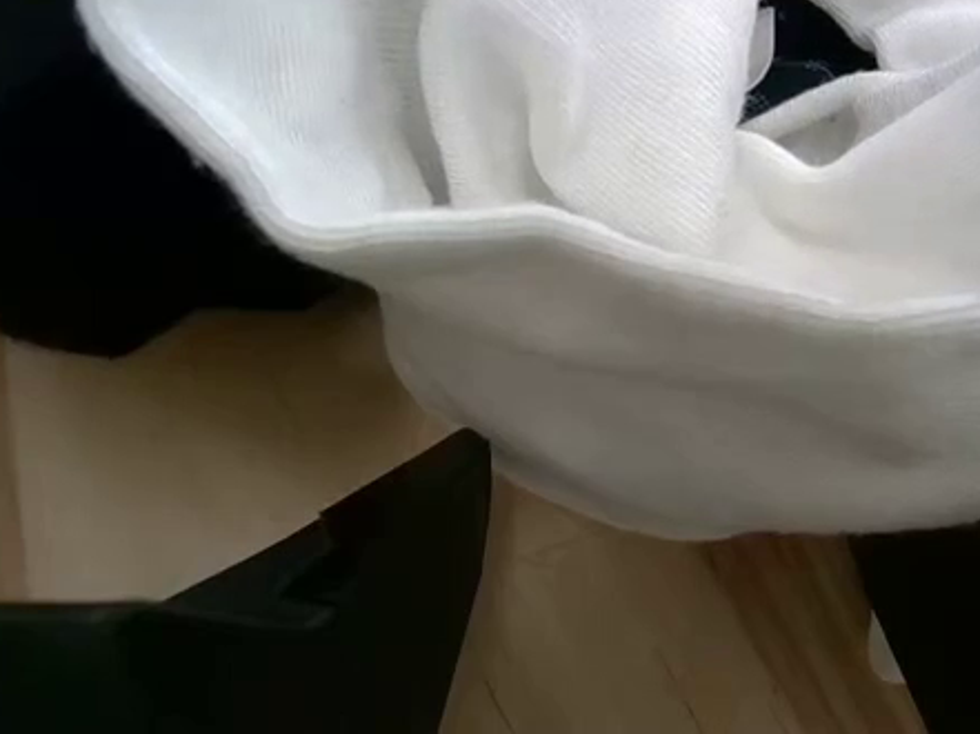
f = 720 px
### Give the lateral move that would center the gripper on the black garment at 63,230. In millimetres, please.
Left: 75 millimetres

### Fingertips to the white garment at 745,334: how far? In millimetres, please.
53 millimetres

